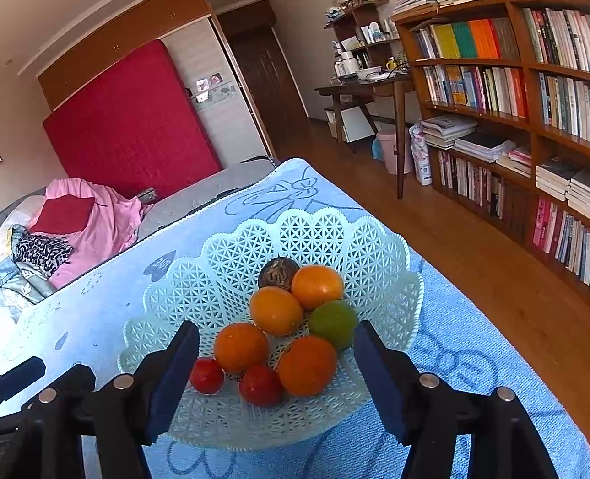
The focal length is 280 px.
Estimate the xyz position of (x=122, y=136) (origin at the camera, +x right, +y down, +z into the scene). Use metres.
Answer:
(-1.846, -1.160, 2.513)

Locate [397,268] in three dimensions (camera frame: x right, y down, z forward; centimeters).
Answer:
(7.0, 1.9, 18.2)

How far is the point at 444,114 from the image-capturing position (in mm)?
1374

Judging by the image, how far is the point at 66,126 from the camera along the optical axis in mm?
2303

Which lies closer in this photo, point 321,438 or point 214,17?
point 321,438

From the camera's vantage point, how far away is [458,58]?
97.4 cm

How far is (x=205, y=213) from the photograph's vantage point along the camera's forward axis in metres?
0.503

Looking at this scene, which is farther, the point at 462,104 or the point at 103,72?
the point at 103,72

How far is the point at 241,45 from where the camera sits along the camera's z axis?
14.049 feet

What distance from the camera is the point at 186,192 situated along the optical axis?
2.075m

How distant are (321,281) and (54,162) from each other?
3.674m

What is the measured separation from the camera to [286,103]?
4.959 m

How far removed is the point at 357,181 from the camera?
2141mm

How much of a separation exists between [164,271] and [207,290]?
0.511 ft

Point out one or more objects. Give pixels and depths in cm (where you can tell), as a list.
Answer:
- tall bookshelf [551, 105]
- dark round fruit [278, 272]: 23.6 cm
- wooden floor [482, 266]: 104.5 cm
- pale green lattice fruit basket [230, 247]: 27.3 cm
- green citrus [334, 323]: 17.3 cm

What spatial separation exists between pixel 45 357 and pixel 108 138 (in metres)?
3.060

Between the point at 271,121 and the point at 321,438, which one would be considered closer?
the point at 321,438

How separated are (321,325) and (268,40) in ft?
18.803
